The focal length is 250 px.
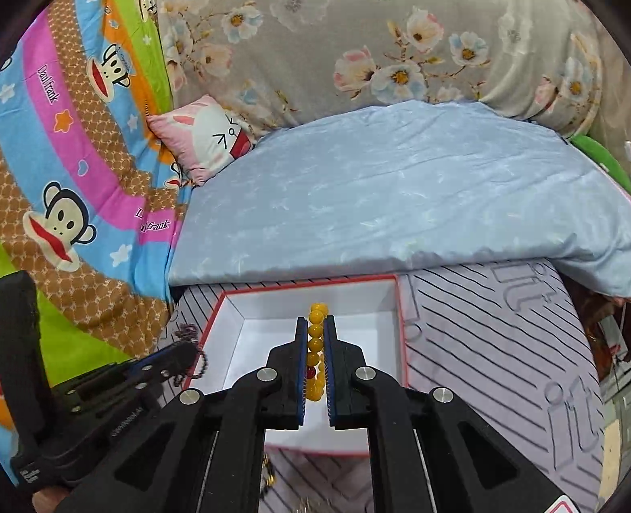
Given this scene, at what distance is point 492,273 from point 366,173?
1.123 ft

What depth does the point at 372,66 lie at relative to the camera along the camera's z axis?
2.399 feet

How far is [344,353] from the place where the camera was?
0.085 m

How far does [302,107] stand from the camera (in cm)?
91.1

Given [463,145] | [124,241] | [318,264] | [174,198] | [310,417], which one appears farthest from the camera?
[174,198]

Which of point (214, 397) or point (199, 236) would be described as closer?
point (214, 397)

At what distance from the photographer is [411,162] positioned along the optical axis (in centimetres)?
51.9

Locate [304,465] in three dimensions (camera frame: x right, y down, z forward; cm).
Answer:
(-1.2, 21.3, 18.9)

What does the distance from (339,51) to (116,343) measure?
43.54 inches

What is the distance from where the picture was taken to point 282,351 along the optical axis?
0.088 metres

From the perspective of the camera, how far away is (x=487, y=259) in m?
0.295

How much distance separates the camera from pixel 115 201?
0.501 meters

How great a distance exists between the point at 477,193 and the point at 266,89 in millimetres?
890

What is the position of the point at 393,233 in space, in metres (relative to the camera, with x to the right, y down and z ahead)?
(0.115, -0.034, 0.356)

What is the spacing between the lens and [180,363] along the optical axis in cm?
14.9

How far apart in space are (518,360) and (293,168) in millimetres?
649

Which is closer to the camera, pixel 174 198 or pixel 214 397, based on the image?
pixel 214 397

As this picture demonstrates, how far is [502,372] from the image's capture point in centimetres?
19.3

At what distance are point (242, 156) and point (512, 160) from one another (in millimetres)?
955

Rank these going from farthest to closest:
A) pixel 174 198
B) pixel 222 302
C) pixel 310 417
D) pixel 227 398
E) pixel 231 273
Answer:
pixel 174 198, pixel 231 273, pixel 222 302, pixel 310 417, pixel 227 398

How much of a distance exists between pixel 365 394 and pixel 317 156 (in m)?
0.699

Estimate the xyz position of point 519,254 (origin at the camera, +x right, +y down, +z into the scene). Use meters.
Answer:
(0.298, -0.006, 0.276)

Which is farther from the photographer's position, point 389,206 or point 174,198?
point 174,198
